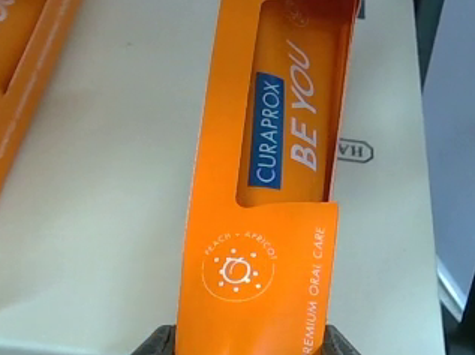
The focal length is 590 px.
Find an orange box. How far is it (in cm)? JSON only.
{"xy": [262, 219], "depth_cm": 13.2}
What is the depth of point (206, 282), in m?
0.130
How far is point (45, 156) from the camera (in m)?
0.188
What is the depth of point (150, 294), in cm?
17.2
